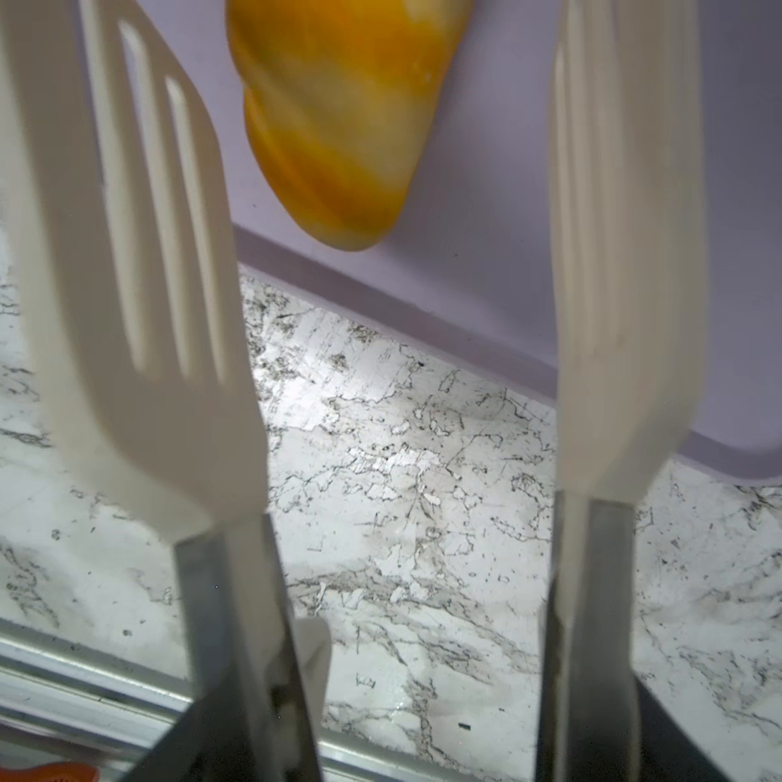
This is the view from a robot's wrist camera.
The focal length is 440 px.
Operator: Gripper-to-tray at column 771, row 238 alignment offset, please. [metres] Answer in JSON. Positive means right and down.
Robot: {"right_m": 0.111, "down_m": -0.062}
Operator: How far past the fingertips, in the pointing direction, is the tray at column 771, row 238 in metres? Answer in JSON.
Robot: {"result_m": 0.087}
